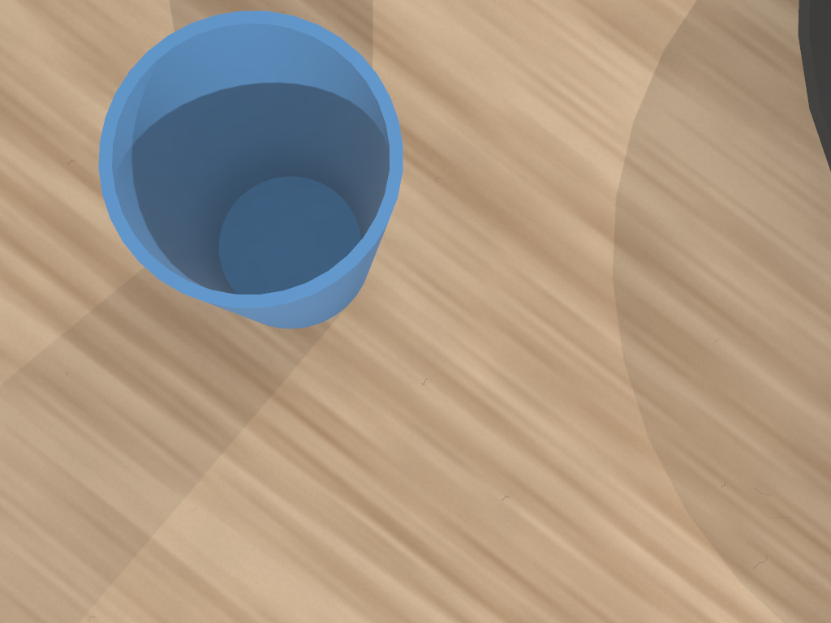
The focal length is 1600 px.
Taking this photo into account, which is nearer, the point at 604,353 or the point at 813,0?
the point at 813,0

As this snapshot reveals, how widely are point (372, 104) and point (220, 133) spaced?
0.069 meters

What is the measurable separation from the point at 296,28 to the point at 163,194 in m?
0.065

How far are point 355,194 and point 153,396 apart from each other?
0.277ft

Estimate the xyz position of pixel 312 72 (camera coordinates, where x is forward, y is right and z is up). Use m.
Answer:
(0.384, -0.025, 0.057)

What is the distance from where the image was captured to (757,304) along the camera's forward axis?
1.541ft

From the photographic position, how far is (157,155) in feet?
1.290

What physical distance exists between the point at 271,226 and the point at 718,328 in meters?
0.134

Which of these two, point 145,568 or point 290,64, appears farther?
point 145,568

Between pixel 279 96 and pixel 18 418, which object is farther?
pixel 18 418

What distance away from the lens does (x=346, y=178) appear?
0.447m

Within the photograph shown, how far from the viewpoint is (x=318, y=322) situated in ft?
1.519

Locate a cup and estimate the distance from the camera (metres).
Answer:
[253,165], 0.455 metres

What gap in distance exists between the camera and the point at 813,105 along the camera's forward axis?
1.416 feet

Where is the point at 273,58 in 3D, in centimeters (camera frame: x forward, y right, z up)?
(38.3, -3.4, 6.0)

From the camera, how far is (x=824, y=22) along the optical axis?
0.447 m

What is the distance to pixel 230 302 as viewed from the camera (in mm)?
354

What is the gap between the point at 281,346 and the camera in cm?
46.8
